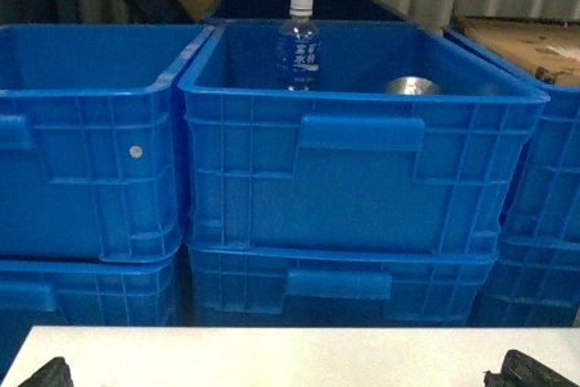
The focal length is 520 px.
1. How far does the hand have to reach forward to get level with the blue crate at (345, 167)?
Around 36.1 cm
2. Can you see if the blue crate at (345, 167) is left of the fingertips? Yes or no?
No
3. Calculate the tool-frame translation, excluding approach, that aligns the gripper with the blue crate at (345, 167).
Right: 8.7 cm; down: 10.5 cm
